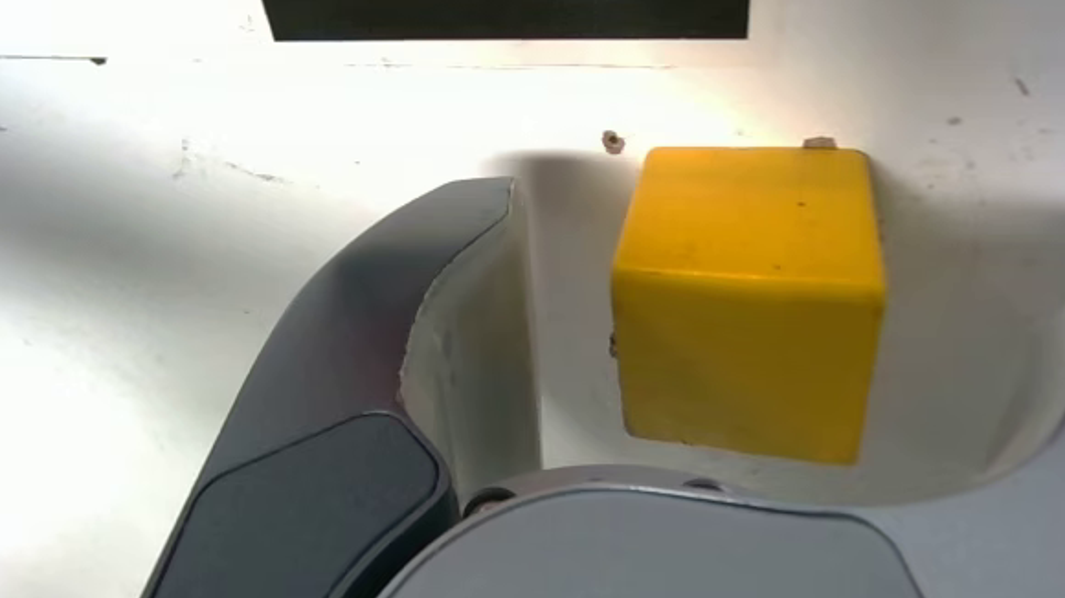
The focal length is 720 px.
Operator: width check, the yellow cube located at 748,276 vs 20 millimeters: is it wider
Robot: Yes.
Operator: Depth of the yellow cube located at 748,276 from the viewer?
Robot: Approximately 4.2 inches.
